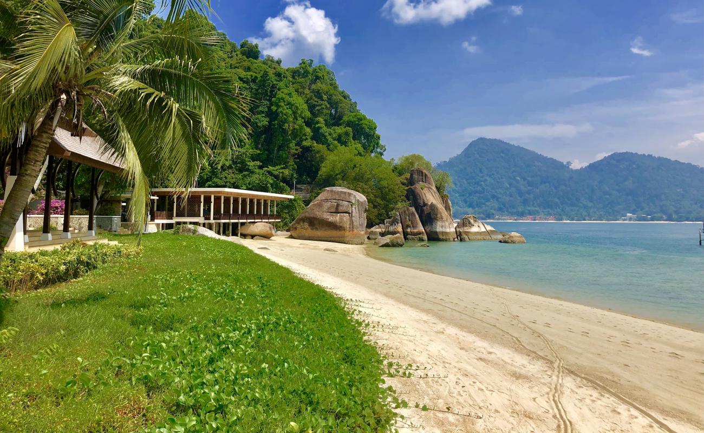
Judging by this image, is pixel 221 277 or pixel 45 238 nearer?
pixel 221 277

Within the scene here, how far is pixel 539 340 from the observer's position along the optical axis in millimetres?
8352

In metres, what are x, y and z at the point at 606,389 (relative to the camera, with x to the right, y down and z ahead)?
(3.99, 2.73, 5.90)

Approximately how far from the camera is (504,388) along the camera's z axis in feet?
18.1

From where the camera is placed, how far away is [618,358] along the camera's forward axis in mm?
7480

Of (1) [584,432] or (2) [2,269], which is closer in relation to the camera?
(1) [584,432]

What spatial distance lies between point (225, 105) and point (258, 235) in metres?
26.1

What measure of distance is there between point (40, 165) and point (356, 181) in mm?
45696

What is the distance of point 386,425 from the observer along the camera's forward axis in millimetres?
3879

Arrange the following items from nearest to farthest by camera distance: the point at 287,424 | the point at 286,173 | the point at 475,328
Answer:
the point at 287,424 → the point at 475,328 → the point at 286,173

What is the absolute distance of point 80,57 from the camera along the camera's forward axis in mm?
5109

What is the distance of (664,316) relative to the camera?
12.1 meters

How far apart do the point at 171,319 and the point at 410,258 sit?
22499 mm

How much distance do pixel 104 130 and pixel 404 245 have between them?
34.1 meters

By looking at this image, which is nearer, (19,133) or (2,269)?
(2,269)

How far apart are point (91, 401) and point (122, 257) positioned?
9.16 meters

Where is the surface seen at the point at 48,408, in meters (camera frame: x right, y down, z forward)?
(-2.41, 1.52, 2.98)

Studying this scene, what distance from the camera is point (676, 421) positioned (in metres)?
5.05

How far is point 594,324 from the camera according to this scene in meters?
10.2

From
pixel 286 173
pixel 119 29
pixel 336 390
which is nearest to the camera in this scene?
pixel 336 390

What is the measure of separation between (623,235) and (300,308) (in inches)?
3533

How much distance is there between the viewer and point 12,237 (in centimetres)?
1003

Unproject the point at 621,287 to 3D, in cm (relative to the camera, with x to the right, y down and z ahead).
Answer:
(1265, 332, 1764)
